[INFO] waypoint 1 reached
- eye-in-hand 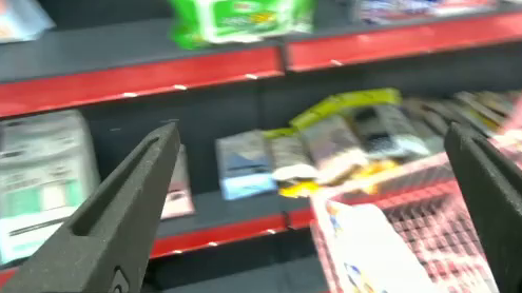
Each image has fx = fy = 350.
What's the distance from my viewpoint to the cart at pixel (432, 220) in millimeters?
719 mm.

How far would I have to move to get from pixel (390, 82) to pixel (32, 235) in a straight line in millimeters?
954 mm.

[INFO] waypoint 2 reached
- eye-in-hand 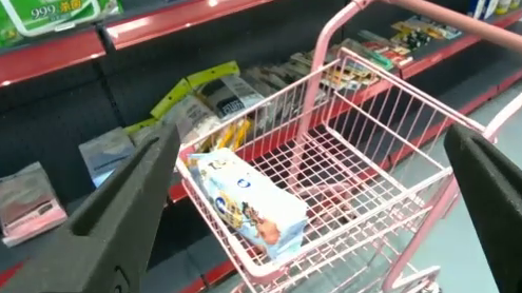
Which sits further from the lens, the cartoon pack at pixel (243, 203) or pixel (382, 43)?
Pixel (382, 43).

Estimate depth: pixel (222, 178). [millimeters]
611 mm.

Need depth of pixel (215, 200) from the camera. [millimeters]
622 mm.

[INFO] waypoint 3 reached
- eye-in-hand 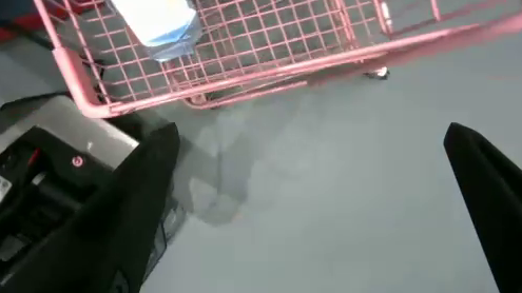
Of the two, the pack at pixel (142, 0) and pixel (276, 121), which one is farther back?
Pixel (276, 121).

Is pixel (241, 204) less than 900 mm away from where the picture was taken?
No.

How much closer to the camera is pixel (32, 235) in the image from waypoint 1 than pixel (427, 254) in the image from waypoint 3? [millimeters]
452 mm.

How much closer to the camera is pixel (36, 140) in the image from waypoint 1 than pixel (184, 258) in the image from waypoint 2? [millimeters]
321 mm.

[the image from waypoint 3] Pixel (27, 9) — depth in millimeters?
958 mm.

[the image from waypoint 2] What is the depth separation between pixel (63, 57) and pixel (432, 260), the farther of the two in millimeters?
640 mm.

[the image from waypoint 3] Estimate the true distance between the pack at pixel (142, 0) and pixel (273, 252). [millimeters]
967 mm.

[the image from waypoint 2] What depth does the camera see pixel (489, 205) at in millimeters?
94 mm.

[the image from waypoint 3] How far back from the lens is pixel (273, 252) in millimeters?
1171 mm.

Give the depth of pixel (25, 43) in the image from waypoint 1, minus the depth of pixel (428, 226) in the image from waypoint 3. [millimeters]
-632 mm.

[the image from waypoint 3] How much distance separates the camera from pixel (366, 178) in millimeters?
1137 mm.

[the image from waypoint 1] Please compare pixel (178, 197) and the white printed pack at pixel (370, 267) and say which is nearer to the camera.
The white printed pack at pixel (370, 267).

